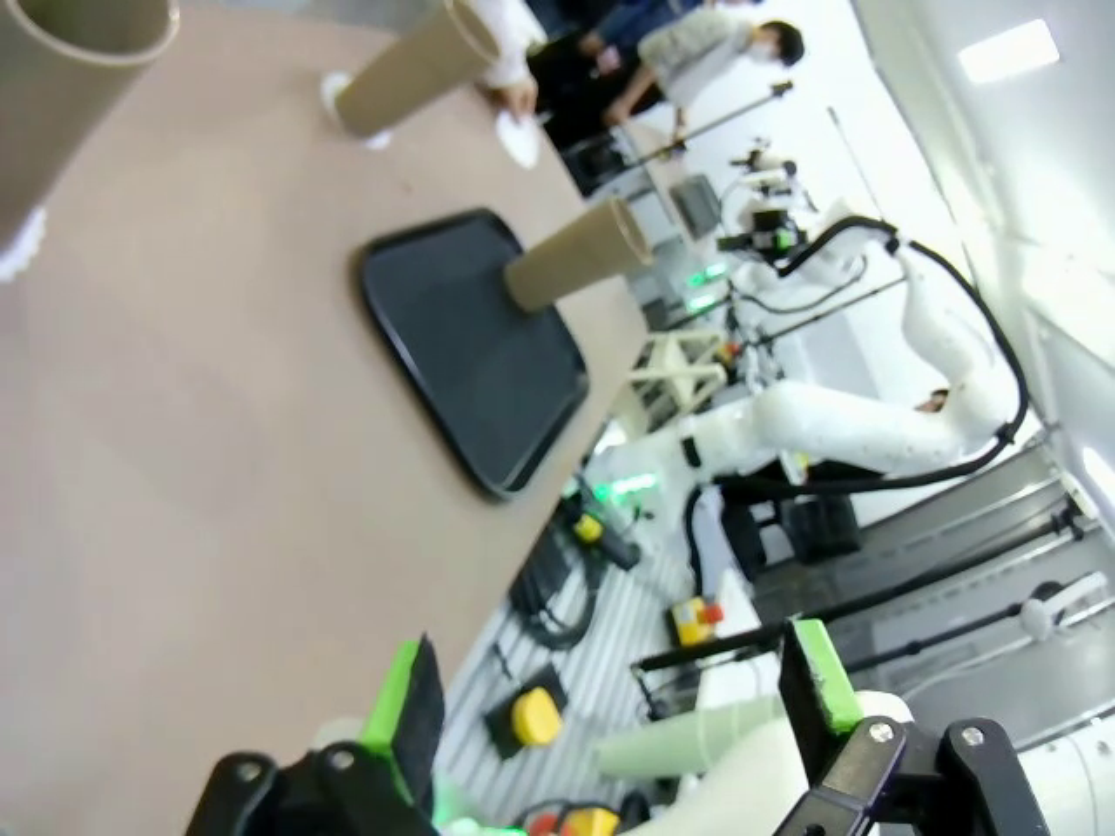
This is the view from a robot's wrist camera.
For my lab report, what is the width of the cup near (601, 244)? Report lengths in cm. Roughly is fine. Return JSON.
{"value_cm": 7}
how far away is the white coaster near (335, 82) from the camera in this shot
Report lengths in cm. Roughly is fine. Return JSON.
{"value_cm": 57}
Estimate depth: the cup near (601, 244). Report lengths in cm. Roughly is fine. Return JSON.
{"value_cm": 67}
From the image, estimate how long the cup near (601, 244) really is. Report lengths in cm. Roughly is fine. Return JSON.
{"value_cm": 17}
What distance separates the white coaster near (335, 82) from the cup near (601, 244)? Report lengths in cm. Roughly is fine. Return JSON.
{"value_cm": 34}
